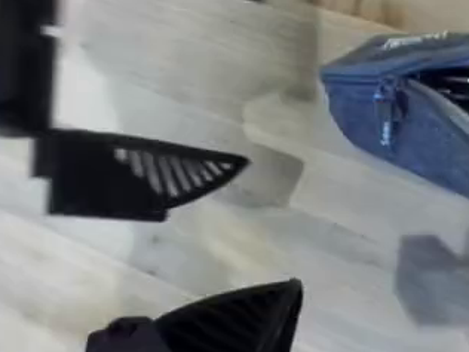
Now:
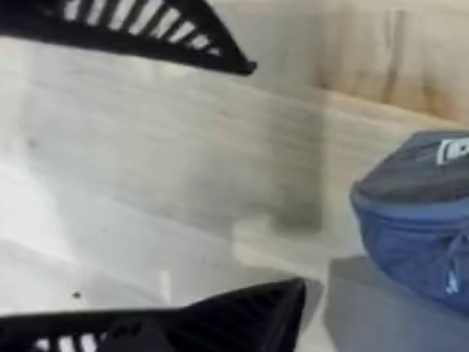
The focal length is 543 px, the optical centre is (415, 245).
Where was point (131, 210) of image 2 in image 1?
[165, 98]
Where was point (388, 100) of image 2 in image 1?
[356, 13]
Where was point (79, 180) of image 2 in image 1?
[126, 75]
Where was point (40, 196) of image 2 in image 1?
[96, 88]
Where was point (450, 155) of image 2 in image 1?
[391, 46]
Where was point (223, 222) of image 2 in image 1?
[234, 107]
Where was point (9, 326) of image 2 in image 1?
[101, 133]
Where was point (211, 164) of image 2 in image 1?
[226, 63]
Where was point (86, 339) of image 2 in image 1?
[144, 156]
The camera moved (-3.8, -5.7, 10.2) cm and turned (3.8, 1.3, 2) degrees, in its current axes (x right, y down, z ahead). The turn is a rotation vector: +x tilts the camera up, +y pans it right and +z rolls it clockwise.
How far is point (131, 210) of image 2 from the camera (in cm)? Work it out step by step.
Match in image 1: (165, 98)
Lens distortion: small
Without the rotation = (165, 98) rotated by (-3.8, -1.3, -2) degrees = (149, 144)
Parallax in y = 144 - 210 = -66 px
Pixels from centre = 144 - 245 = -101 px
Depth = (focal length * move down - pixels from centre * move ahead) / parallax = (543 * (-5.7) - (-101) * 10.2) / (-66) = (-3095.1 - (-1030.2)) / (-66) = -2064.9 / (-66) = 31.3 cm
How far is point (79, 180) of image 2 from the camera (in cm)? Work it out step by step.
Match in image 1: (126, 75)
Lens distortion: small
Without the rotation = (126, 75) rotated by (-3.8, -1.3, -2) degrees = (110, 122)
Parallax in y = 122 - 180 = -58 px
Pixels from centre = 122 - 245 = -123 px
Depth = (focal length * move down - pixels from centre * move ahead) / parallax = (543 * (-5.7) - (-123) * 10.2) / (-58) = (-3095.1 - (-1254.6)) / (-58) = -1840.5 / (-58) = 31.7 cm
